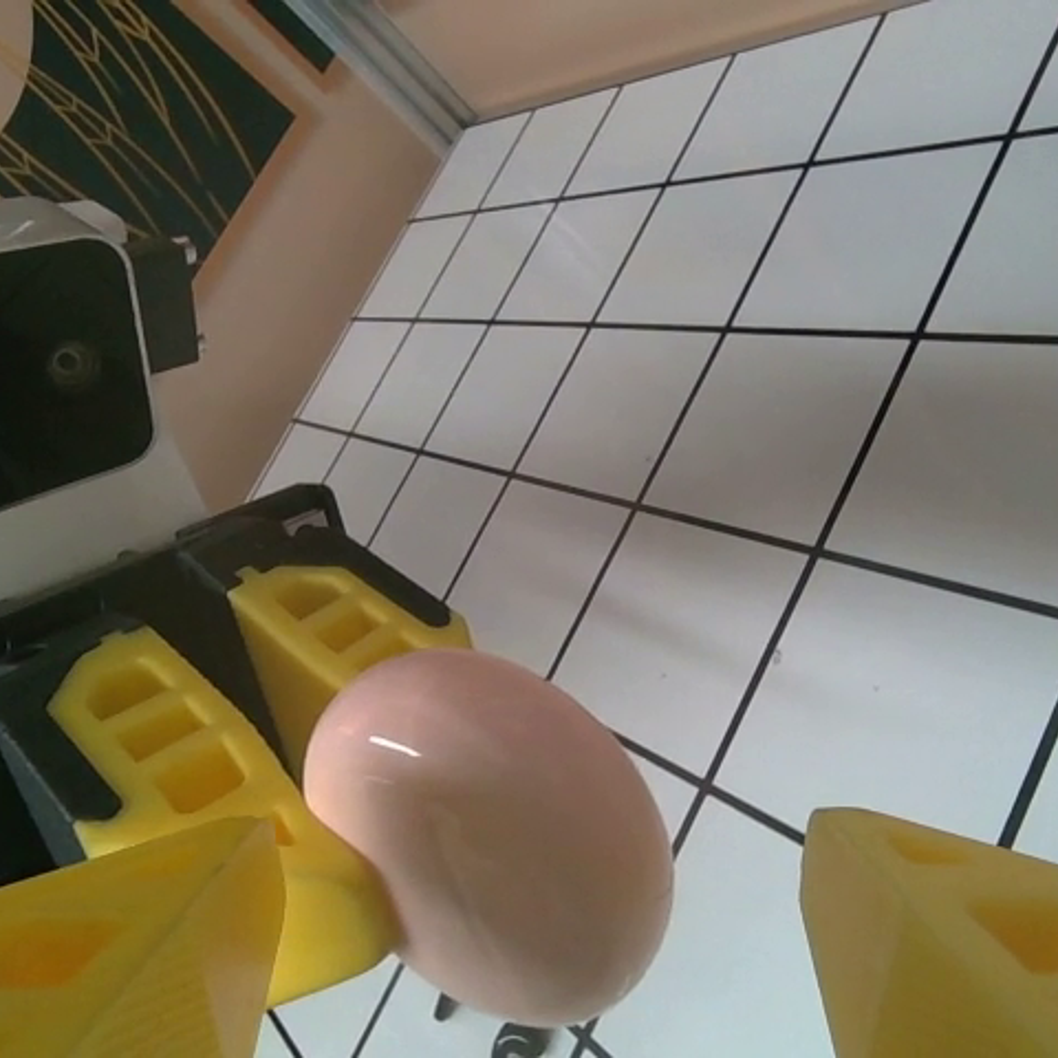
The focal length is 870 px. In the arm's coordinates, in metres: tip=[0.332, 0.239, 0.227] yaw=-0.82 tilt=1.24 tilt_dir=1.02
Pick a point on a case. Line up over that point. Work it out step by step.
Case: at (490, 834)
Where the gripper would land: (548, 862)
Offset right in the image ≈ -0.004 m
Offset up in the image ≈ 0.003 m
Image right, in the arm's axes = (cos(yaw), sin(yaw)) = (cos(-0.82), sin(-0.82)) = (0.682, -0.731)
Image up, in the arm's axes = (-sin(yaw), cos(yaw)) = (0.731, 0.682)
Move = offset right · image right + offset up · image up = -0.004 · (0.682, -0.731) + 0.003 · (0.731, 0.682) = (-0.001, 0.005) m
Target = tip + move = (0.332, 0.239) + (-0.001, 0.005) = (0.331, 0.244) m
Length of the move = √((-0.001)² + 0.005²) = 0.005 m
Lined up before the move (within 0.02 m)? 0.005 < 0.02, so yes
